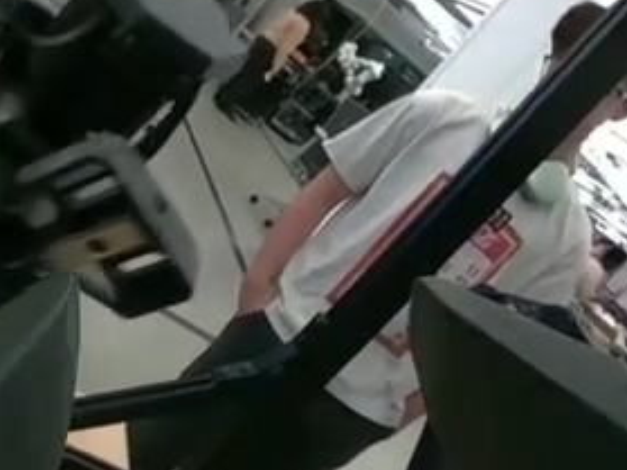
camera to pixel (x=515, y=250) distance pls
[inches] The z-distance from the camera to pixel (x=515, y=250) is 59.2 in.
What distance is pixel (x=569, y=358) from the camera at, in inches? The distance from the camera to pixel (x=569, y=358) is 3.3 in.
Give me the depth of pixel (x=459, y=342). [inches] Pixel (x=459, y=342) lies at roughly 3.8 in from the camera.
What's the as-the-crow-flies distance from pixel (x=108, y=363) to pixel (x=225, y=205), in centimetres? The vector from pixel (x=108, y=363) to pixel (x=225, y=205) has a length of 226.1 cm.
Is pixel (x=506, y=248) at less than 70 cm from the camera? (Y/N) N
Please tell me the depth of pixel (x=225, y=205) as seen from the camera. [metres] Seen from the camera, pixel (x=225, y=205) lies at a depth of 4.621 m.
